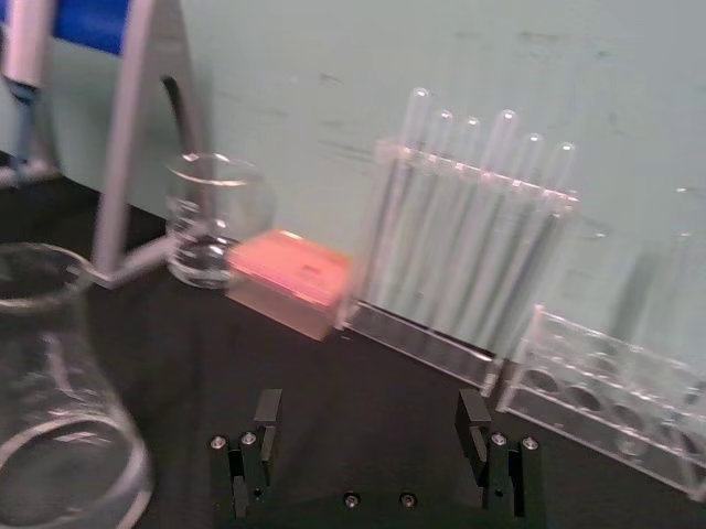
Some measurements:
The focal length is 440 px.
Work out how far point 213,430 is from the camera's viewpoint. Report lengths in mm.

300 mm

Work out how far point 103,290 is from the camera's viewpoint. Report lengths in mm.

411 mm

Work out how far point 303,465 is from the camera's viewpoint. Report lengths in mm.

289 mm

